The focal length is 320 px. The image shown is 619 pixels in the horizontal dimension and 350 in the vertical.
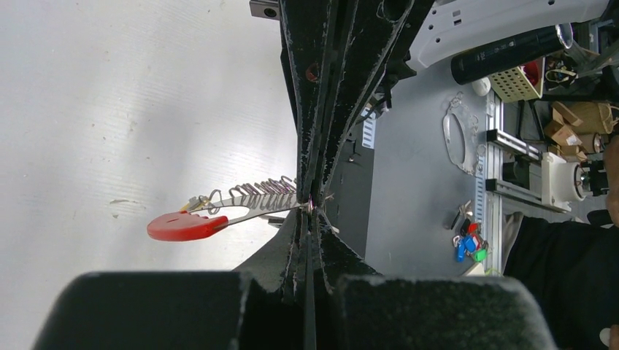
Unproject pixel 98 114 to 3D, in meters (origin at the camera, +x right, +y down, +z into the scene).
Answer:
(-0.235, -0.069, 0.341)

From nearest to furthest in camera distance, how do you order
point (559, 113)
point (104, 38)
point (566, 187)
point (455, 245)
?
1. point (104, 38)
2. point (455, 245)
3. point (566, 187)
4. point (559, 113)

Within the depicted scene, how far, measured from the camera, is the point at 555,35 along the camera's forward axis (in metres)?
0.565

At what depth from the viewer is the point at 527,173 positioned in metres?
0.882

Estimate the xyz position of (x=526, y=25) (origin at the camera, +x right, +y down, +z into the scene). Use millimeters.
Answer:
(230, -164, 338)

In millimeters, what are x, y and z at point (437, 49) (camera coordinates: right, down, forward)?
(155, -160, 394)

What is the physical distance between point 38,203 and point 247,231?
221 millimetres

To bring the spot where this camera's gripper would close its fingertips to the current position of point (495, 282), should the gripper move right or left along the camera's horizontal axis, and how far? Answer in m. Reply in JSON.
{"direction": "right", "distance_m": 0.021}

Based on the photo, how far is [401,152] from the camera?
605mm

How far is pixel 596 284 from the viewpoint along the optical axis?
2.598ft

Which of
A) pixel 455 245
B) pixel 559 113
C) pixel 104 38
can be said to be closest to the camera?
pixel 104 38

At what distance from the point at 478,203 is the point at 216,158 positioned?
2.003 ft

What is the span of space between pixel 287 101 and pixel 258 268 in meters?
0.419

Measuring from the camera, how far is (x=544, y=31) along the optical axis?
1.889 ft

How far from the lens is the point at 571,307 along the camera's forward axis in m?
0.816

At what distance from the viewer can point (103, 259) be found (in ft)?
1.092

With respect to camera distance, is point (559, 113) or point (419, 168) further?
point (559, 113)

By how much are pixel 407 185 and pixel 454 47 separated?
0.926 ft

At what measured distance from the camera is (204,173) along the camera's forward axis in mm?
398

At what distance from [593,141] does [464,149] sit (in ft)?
10.706

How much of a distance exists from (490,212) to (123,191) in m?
0.762

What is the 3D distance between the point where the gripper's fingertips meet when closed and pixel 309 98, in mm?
59

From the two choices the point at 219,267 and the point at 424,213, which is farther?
the point at 424,213

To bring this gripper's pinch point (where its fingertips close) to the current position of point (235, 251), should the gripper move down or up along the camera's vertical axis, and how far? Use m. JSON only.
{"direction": "down", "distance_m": 0.078}

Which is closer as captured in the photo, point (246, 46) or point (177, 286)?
point (177, 286)

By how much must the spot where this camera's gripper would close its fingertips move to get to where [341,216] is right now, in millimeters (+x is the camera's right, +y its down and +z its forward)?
(46, 43, 362)

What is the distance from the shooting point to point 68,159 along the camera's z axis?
324 mm
